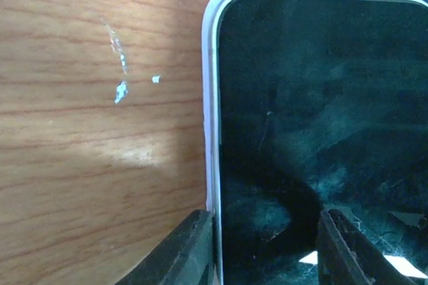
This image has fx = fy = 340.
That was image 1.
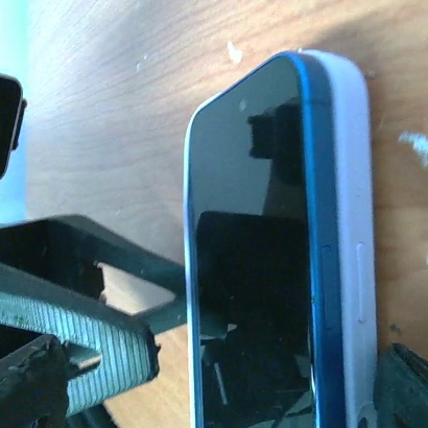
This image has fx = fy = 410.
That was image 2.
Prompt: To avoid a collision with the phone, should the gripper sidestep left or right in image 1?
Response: left

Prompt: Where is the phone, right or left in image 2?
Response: right

